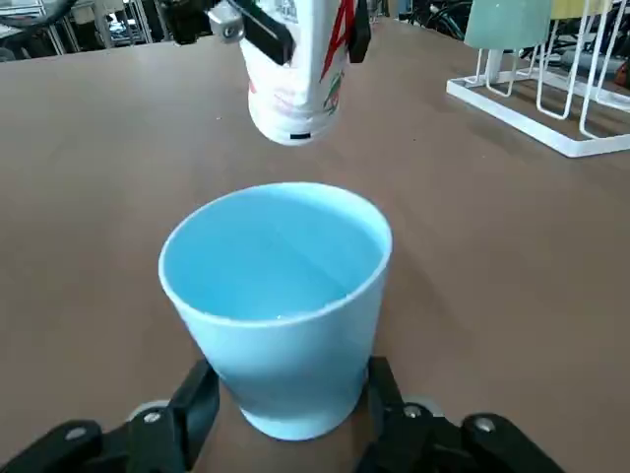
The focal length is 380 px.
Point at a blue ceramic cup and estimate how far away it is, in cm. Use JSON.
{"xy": [274, 271], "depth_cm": 17.2}
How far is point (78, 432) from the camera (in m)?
0.10
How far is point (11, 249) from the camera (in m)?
0.28
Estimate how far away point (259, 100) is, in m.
0.20
